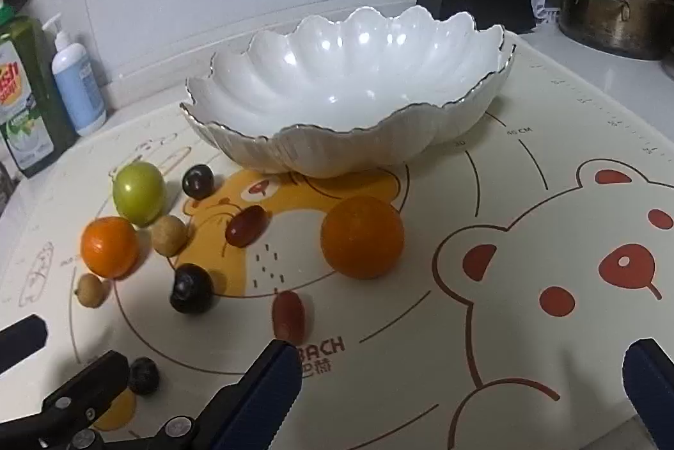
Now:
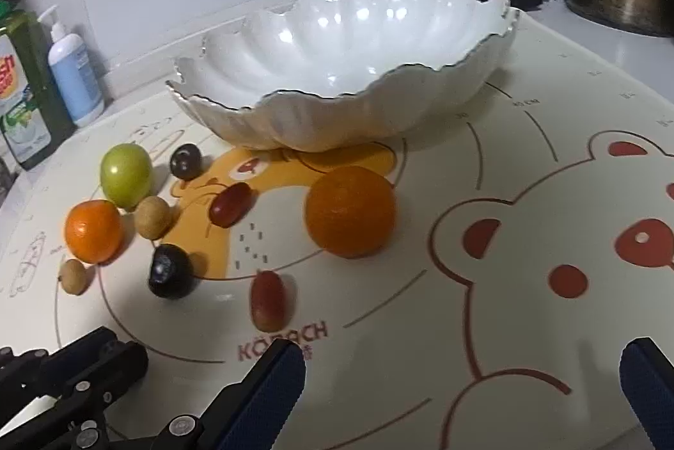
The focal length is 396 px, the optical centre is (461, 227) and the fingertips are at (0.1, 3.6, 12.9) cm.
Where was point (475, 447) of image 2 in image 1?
[476, 446]
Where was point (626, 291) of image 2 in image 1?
[609, 310]
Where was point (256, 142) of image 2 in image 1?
[268, 166]
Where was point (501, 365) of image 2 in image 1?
[498, 375]
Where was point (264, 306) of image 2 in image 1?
[286, 324]
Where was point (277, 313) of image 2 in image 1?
[298, 330]
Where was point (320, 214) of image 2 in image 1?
[336, 241]
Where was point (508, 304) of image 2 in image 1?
[504, 322]
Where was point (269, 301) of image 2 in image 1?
[290, 319]
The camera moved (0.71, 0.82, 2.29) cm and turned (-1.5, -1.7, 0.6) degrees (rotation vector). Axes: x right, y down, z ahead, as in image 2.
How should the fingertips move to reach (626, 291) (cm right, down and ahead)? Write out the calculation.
Match in image 1: (609, 310)
Lens distortion: small
Without the rotation = (609, 310) rotated by (1.5, 1.7, -0.6) degrees = (623, 299)
Shift in y = 299 - 291 = 8 px, too small to triangulate
Depth by eye ~ 17.8 cm
Right of the camera ~ 8.0 cm
Down from the camera ~ 3.1 cm
Offset = (right, down, depth) - fingertips = (8.0, 3.1, 17.8) - (0.1, 3.6, 12.9) = (7.9, -0.5, 4.9) cm
Between the fingers? no
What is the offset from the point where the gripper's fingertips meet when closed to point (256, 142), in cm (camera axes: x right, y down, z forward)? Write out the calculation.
Match in image 1: (268, 166)
Lens distortion: too large to triangulate
Depth by eye ~ 22.0 cm
Right of the camera ~ -12.8 cm
Down from the camera ~ -5.3 cm
Offset = (right, down, depth) - fingertips = (-12.8, -5.3, 22.0) - (0.1, 3.6, 12.9) = (-12.9, -8.9, 9.1) cm
Between the fingers? no
